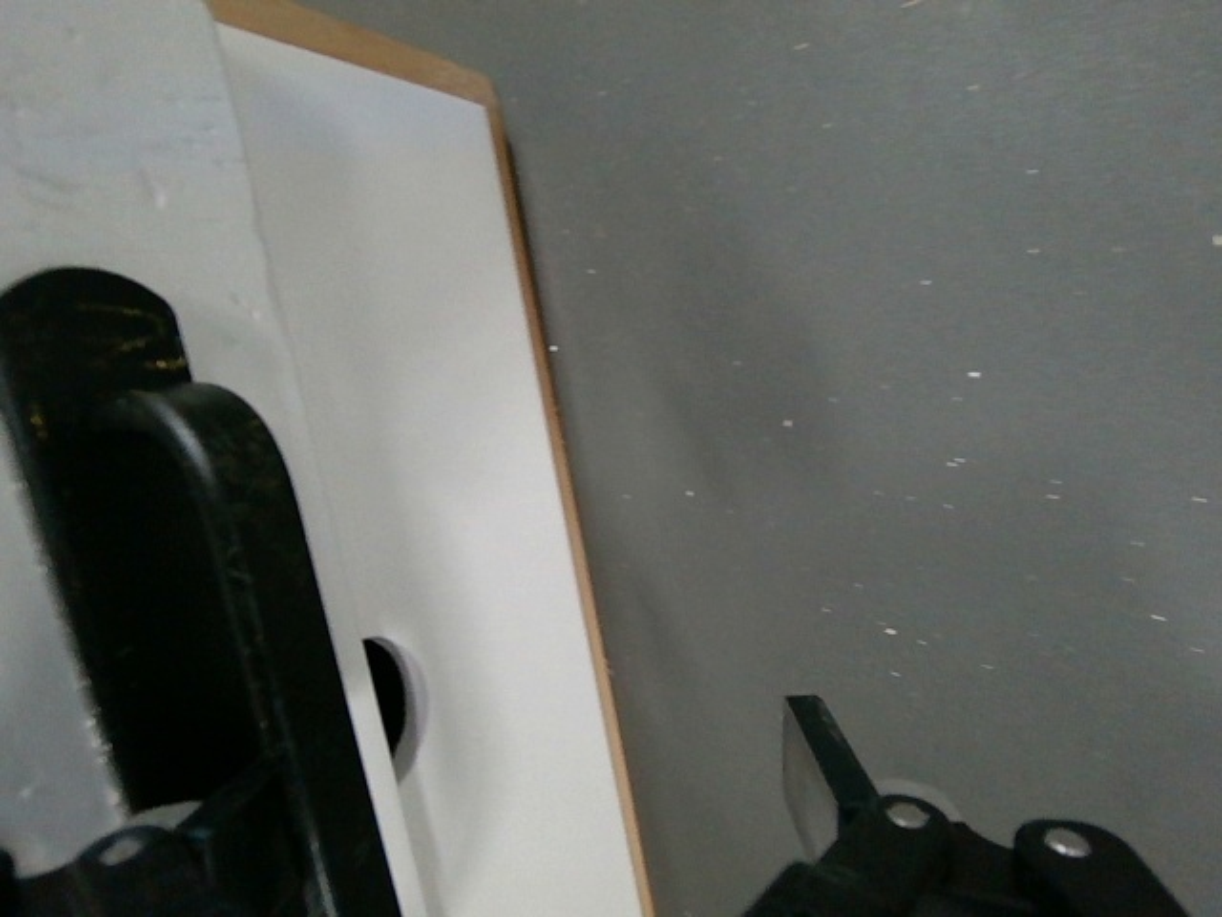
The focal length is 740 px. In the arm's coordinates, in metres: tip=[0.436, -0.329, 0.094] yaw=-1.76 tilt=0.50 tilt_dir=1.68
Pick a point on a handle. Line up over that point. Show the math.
Handle: pixel (201, 574)
Going straight down, the gripper lands at: (723, 589)
Offset right in the image ~ -0.040 m
Offset up in the image ~ 0.052 m
Image right, in the arm's axes = (cos(yaw), sin(yaw)) = (cos(-1.76), sin(-1.76)) = (-0.188, -0.982)
Image up, in the arm's axes = (-sin(yaw), cos(yaw)) = (0.982, -0.188)
Move = offset right * image right + offset up * image up = -0.040 * (-0.188, -0.982) + 0.052 * (0.982, -0.188) = (0.059, 0.030) m
New position = tip + move = (0.436, -0.329) + (0.059, 0.030) = (0.495, -0.299) m
Length of the move = sqrt(0.059**2 + 0.030**2) = 0.066 m
Lined up before the move (within 0.02 m)? 0.066 >= 0.02, so no
